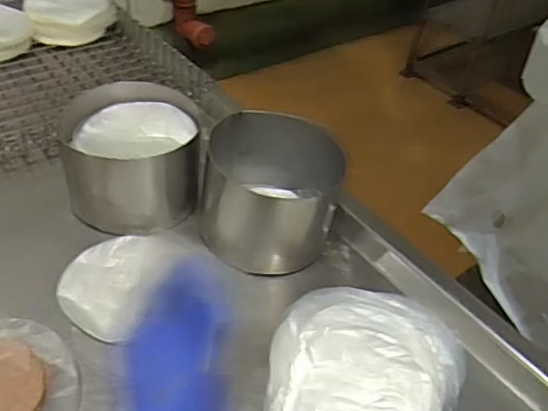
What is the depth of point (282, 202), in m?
0.549
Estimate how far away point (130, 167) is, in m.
0.567
